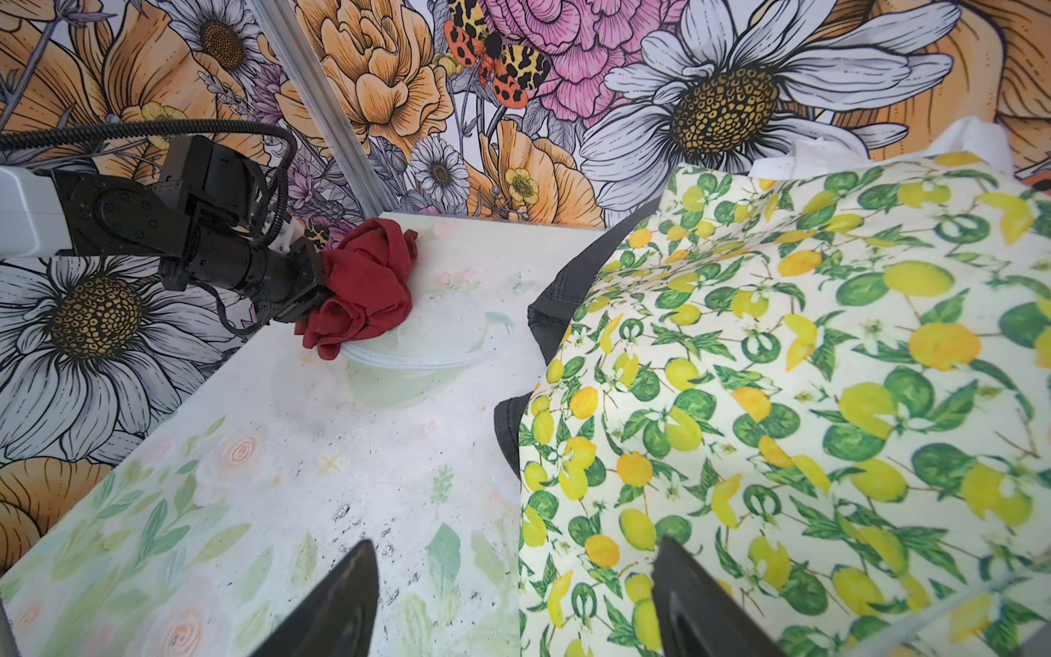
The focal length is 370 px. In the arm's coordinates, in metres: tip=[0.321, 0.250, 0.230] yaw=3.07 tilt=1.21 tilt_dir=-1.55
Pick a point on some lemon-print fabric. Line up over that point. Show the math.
Lemon-print fabric: pixel (790, 404)
Where the gripper would land: (587, 639)
Error right in the picture: about 0.131 m
Error up in the picture: about 0.085 m
Picture right, in the arm's axes = (cos(yaw), sin(yaw)) = (cos(3.07), sin(3.07)) = (-0.997, 0.072)
Picture up, in the arm's axes = (-sin(yaw), cos(yaw)) = (-0.072, -0.997)
Move = error right * picture right + error up * picture up = 0.131 * (-0.997, 0.072) + 0.085 * (-0.072, -0.997) = (-0.137, -0.075) m
Goal = tip + move = (0.321, 0.250) + (-0.137, -0.075) = (0.184, 0.175) m
Distance to move = sqrt((-0.137)^2 + (-0.075)^2) = 0.156 m
Lined up to begin with (within 0.02 m)? 0.156 >= 0.02, so no
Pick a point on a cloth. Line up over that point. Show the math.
Cloth: pixel (370, 263)
Where the gripper would land: (587, 639)
Error right in the picture: about -0.221 m
Error up in the picture: about 0.366 m
Picture right, in the arm's axes = (cos(yaw), sin(yaw)) = (cos(3.07), sin(3.07)) = (-0.997, 0.072)
Picture up, in the arm's axes = (-sin(yaw), cos(yaw)) = (-0.072, -0.997)
Move = error right * picture right + error up * picture up = -0.221 * (-0.997, 0.072) + 0.366 * (-0.072, -0.997) = (0.194, -0.381) m
Goal = tip + move = (0.321, 0.250) + (0.194, -0.381) = (0.515, -0.131) m
Distance to move = sqrt(0.194^2 + (-0.381)^2) = 0.428 m
Lined up to begin with (within 0.02 m)? 0.428 >= 0.02, so no
